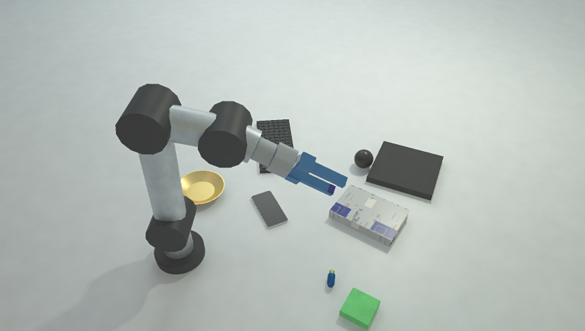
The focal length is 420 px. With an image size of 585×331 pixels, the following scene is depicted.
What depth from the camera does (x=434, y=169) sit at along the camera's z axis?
4.777 ft

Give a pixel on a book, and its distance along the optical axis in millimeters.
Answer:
(369, 214), 1290 millimeters

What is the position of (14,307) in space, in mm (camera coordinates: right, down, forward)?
(-715, 366, 1091)

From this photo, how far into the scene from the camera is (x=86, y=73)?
2.003 metres

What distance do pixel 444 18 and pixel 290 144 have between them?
59.01 inches

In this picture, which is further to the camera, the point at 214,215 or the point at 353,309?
the point at 214,215

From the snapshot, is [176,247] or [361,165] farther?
[361,165]

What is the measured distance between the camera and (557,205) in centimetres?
136.5

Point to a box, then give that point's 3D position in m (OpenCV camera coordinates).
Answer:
(359,308), at (0.169, 0.359, 1.065)

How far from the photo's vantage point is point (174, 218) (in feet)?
3.493

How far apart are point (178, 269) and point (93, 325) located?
239mm

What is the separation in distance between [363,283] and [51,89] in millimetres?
1608

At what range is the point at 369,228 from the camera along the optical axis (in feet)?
4.098

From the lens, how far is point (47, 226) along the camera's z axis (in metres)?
1.296

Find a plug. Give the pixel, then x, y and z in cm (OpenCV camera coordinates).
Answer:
(331,278), at (10.4, 30.3, 113.3)

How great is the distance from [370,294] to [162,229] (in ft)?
1.844

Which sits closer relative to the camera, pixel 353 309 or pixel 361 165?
pixel 353 309

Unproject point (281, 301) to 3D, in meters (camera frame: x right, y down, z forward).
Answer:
(-0.028, 0.354, 1.105)

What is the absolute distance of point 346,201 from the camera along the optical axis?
52.41 inches

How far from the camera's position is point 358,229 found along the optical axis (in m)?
1.275

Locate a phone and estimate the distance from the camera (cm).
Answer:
(269, 209), 133.7 cm
